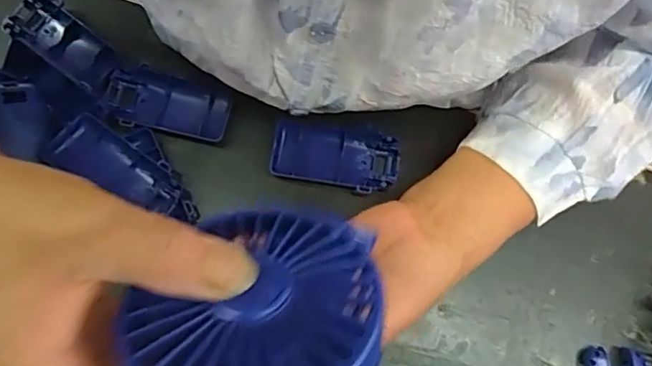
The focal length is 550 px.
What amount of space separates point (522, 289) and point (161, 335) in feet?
1.01

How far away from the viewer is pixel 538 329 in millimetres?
400

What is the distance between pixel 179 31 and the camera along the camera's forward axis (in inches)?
13.03

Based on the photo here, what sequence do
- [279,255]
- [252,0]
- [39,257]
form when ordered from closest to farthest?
[39,257]
[279,255]
[252,0]

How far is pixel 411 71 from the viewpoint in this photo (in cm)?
30.0

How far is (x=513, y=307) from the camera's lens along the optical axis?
40.5 centimetres

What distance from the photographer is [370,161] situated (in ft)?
1.39

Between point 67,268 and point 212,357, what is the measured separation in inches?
2.11

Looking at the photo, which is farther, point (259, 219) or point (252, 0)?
point (252, 0)

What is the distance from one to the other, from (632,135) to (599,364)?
16.3 centimetres

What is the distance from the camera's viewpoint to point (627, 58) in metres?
0.32

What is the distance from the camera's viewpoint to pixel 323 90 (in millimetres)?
349

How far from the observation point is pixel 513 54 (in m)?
0.28

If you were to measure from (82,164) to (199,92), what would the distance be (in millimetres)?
101

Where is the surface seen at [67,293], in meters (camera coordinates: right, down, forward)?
(-0.080, 0.034, 0.173)

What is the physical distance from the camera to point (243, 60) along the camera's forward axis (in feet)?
1.09

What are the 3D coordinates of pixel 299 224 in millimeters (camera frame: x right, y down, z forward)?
(-10, 15, 211)

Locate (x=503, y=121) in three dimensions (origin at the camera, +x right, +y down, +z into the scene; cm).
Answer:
(11.3, -4.0, 34.7)

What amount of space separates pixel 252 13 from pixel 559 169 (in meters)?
0.20

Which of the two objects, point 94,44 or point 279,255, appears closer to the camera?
point 279,255

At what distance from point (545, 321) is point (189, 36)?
1.035 feet

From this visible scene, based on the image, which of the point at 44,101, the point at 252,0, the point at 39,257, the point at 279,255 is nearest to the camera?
the point at 39,257
